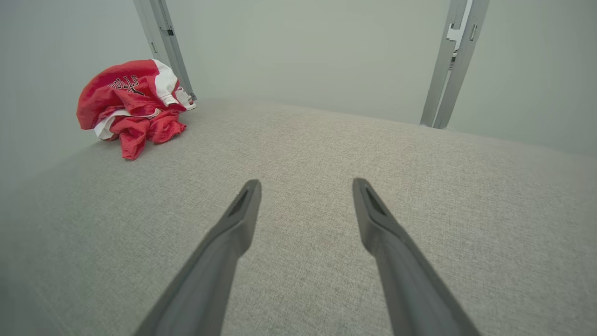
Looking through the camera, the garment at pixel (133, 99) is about 37.7 cm away.
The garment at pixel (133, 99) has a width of 16.6 cm.
